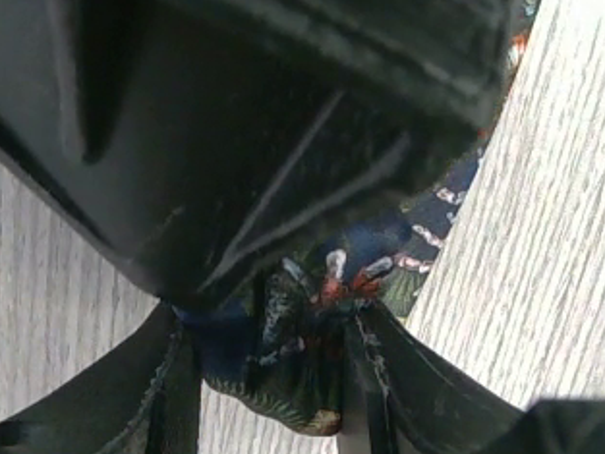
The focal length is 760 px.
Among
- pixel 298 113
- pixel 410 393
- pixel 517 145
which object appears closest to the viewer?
pixel 298 113

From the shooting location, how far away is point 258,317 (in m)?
0.114

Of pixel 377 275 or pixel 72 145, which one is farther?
pixel 377 275

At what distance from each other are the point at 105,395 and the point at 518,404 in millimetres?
112

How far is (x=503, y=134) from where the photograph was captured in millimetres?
145

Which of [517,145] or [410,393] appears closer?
[410,393]

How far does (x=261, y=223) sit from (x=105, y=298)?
88 millimetres

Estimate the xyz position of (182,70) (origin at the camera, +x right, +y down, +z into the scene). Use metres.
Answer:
(-0.011, -0.014, 0.066)

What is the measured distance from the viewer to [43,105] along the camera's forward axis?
0.076m

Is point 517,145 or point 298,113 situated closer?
point 298,113

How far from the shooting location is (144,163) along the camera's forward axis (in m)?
0.081

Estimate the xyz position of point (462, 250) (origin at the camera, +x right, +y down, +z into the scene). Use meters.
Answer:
(0.033, 0.005, 0.155)

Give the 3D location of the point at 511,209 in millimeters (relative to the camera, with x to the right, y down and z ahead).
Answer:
(42, -4, 152)

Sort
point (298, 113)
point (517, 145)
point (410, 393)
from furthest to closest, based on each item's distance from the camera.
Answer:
point (517, 145), point (410, 393), point (298, 113)

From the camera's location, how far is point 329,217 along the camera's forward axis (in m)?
0.067

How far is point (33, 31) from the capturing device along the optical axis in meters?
0.067

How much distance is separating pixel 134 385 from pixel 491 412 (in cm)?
4.1

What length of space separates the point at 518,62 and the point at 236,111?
0.088m

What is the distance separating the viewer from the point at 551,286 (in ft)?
0.522

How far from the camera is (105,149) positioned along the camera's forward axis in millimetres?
80

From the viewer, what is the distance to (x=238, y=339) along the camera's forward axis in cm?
11.6
